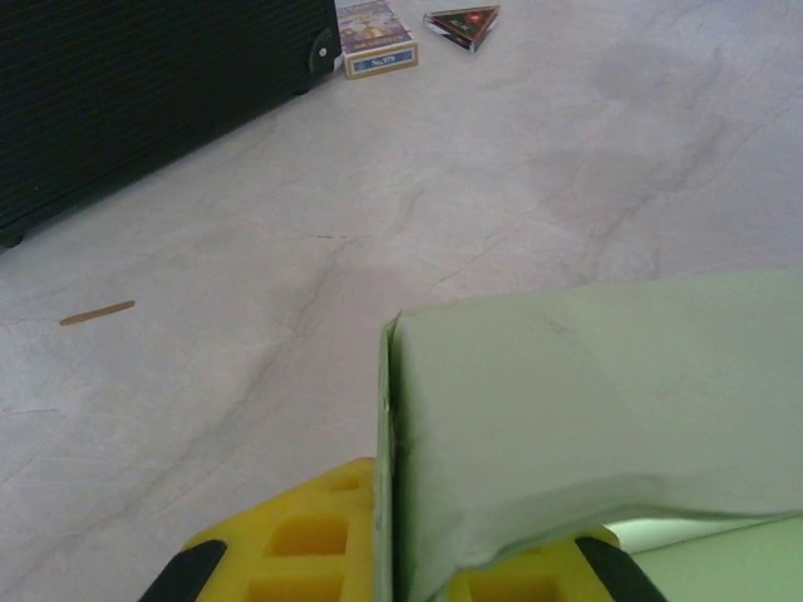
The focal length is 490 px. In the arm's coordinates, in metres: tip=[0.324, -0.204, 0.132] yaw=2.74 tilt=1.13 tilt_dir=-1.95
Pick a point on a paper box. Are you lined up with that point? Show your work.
Paper box: at (550, 414)
Going straight down, the gripper lands at: (413, 589)
Error right in the image: about 0.025 m
Error up in the image: about 0.004 m
Image right, in the arm's axes = (cos(yaw), sin(yaw)) = (cos(2.74), sin(2.74)) = (-0.920, 0.391)
Image up, in the arm's axes = (-sin(yaw), cos(yaw)) = (-0.391, -0.920)
Move = error right * image right + error up * image up = 0.025 * (-0.920, 0.391) + 0.004 * (-0.391, -0.920) = (-0.025, 0.006) m
Goal = tip + move = (0.324, -0.204) + (-0.025, 0.006) = (0.299, -0.198) m
Length of the move = sqrt((-0.025)^2 + 0.006^2) = 0.026 m
Lined up (within 0.02 m)? 0.026 >= 0.02, so no
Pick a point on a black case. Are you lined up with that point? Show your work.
Black case: at (116, 87)
Going straight down, the gripper lands at: (413, 589)
Error right in the image: about -0.162 m
Error up in the image: about 0.242 m
Image right, in the arm's axes = (cos(yaw), sin(yaw)) = (cos(2.74), sin(2.74)) = (-0.920, 0.391)
Image up, in the arm's axes = (-sin(yaw), cos(yaw)) = (-0.391, -0.920)
Move = error right * image right + error up * image up = -0.162 * (-0.920, 0.391) + 0.242 * (-0.391, -0.920) = (0.054, -0.286) m
Goal = tip + move = (0.324, -0.204) + (0.054, -0.286) = (0.378, -0.490) m
Length of the move = sqrt(0.054^2 + (-0.286)^2) = 0.291 m
Lined up (within 0.02 m)? 0.291 >= 0.02, so no
